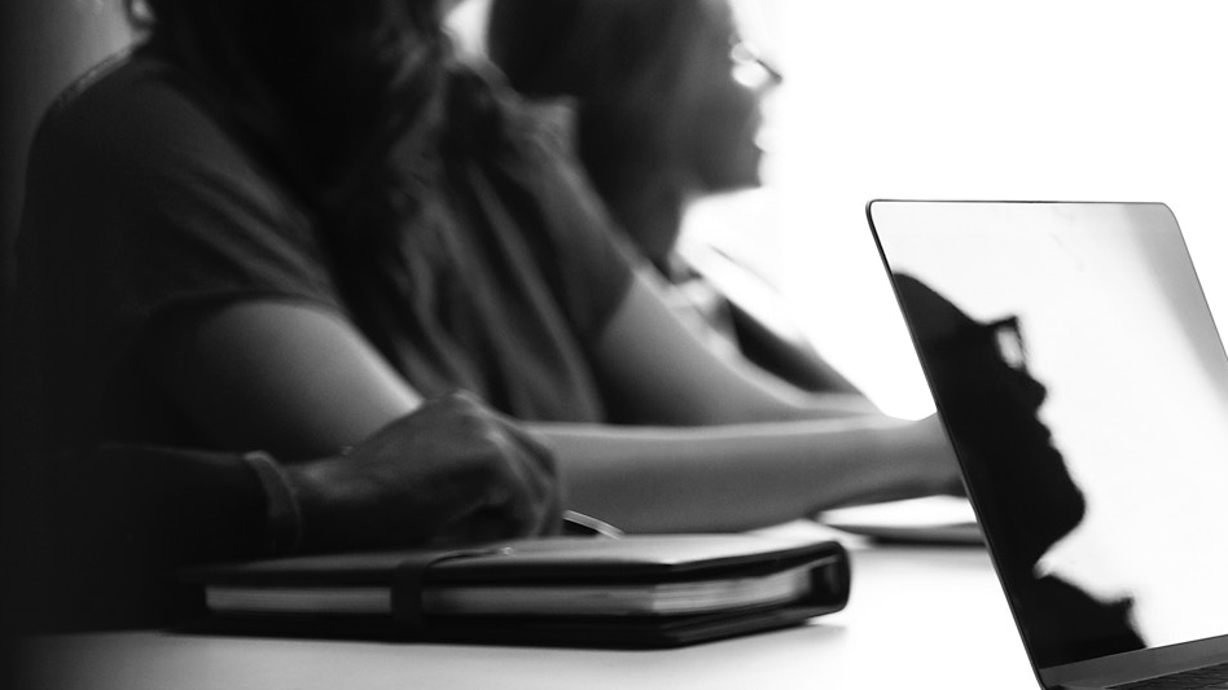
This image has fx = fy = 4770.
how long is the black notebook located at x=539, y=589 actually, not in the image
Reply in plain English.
Measured along its longest side, the black notebook located at x=539, y=589 is about 0.28 m.
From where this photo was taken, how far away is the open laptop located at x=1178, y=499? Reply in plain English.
From the viewpoint of this photo, the open laptop located at x=1178, y=499 is 1.95 m away.
